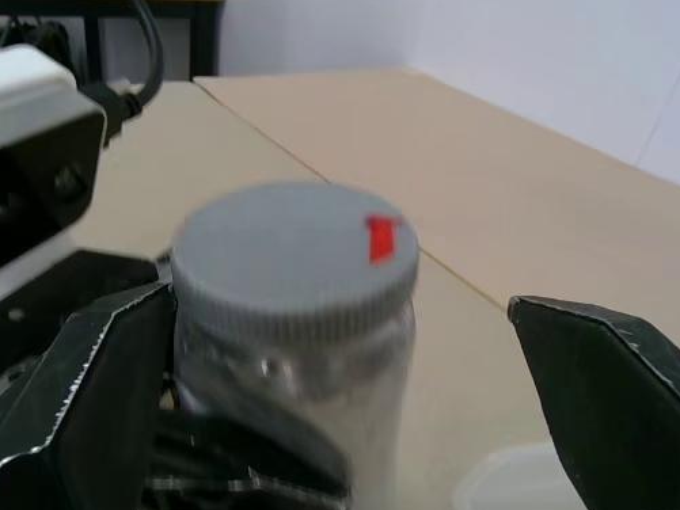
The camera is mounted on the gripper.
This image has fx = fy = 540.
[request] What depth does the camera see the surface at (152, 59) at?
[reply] Roughly 17.9 cm
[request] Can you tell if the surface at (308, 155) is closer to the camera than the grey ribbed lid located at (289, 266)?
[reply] No
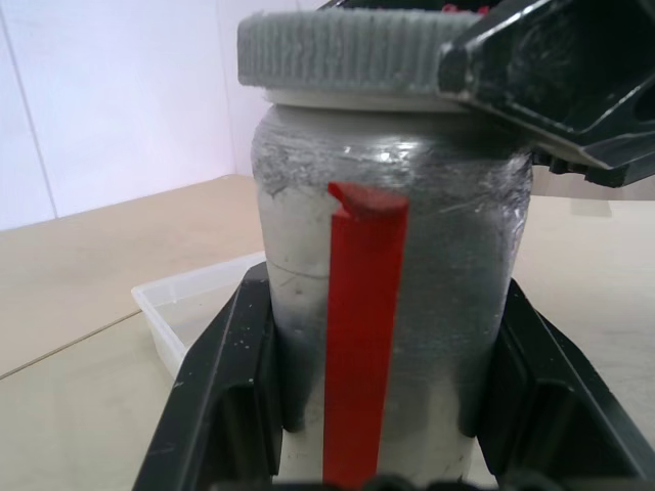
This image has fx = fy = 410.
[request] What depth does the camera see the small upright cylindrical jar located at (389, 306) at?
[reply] Roughly 5.7 cm
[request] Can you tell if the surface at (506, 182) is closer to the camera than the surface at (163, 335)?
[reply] Yes
